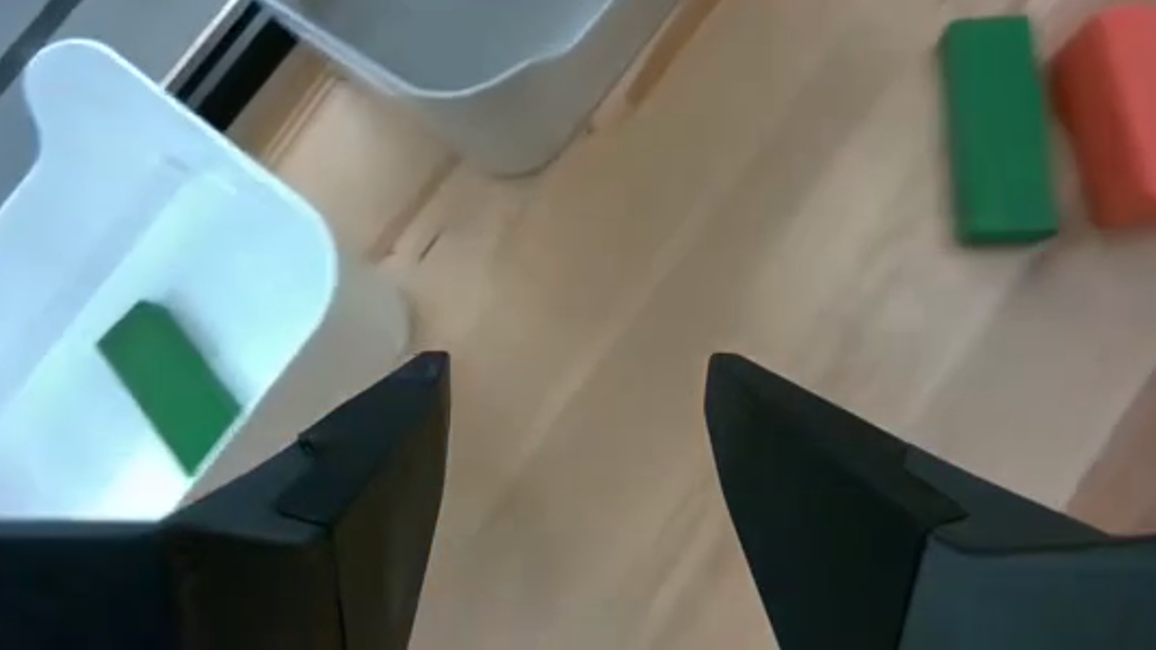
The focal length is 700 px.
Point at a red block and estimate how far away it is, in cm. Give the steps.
Location: (1135, 63)
Edges: (1133, 7), (1133, 224)
Size in the image = 224 - 7 = 217 px
Physical size ≈ 6.4 cm
Depth = focal length × physical size / size in the image = 700 × 6.4 / 217 = 20.6 cm
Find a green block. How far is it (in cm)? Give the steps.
Location: (994, 89)
Edges: (989, 17), (1008, 244)
Size in the image = √((1008 - 989)² + (244 - 17)²) = 228 px
Physical size ≈ 7.5 cm
Depth = focal length × physical size / size in the image = 700 × 7.5 / 228 = 23.0 cm
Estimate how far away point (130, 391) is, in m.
0.25
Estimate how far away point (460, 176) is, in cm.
26.4
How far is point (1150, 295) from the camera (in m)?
0.21
